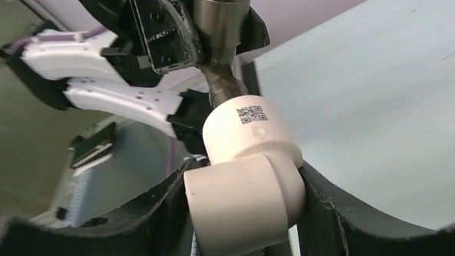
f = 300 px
Is the gap between the fingertips and the white elbow fitting near 246,199 smaller than 0.8 in?
Answer:
Nope
